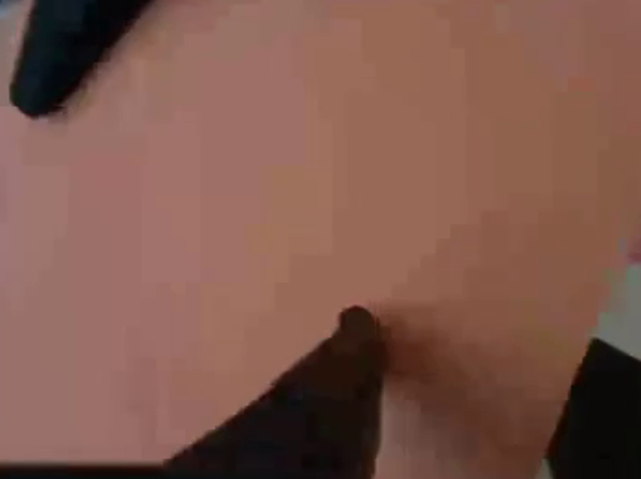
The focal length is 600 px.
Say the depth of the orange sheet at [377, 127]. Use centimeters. Looks like 12.0 cm.
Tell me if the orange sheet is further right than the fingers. no
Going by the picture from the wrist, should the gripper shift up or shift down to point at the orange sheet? It's up.
